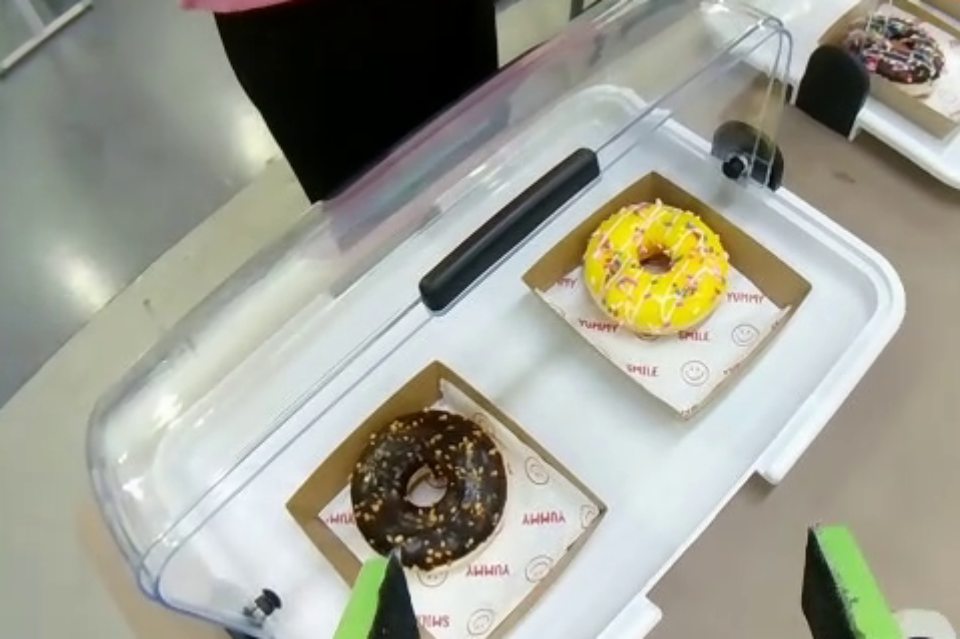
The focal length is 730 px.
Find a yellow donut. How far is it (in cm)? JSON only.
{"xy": [656, 267], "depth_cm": 47.4}
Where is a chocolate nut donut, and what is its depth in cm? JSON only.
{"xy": [437, 445], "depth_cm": 40.7}
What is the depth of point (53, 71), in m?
2.06
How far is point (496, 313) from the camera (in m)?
0.48
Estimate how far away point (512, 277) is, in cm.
49.7
